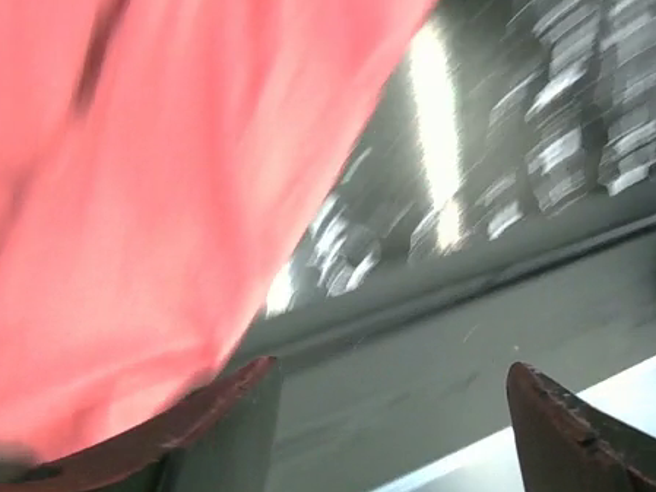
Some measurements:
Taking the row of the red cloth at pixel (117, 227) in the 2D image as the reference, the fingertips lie below it.
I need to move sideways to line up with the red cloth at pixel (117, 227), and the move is 5.0 in left.
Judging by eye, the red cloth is 10.1 in from the camera.
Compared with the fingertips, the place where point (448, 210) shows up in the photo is higher.
